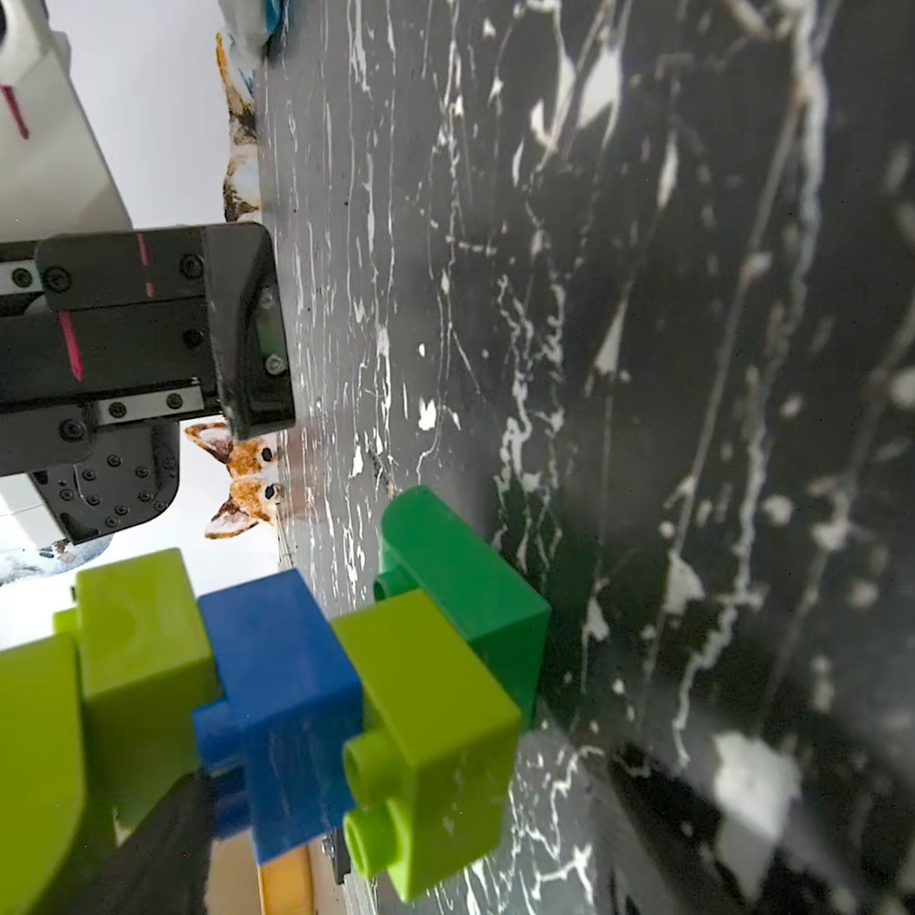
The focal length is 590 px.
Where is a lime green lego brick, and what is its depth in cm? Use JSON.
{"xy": [145, 652], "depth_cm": 8.5}
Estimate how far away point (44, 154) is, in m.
0.164
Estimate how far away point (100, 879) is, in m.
0.071
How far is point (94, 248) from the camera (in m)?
0.171
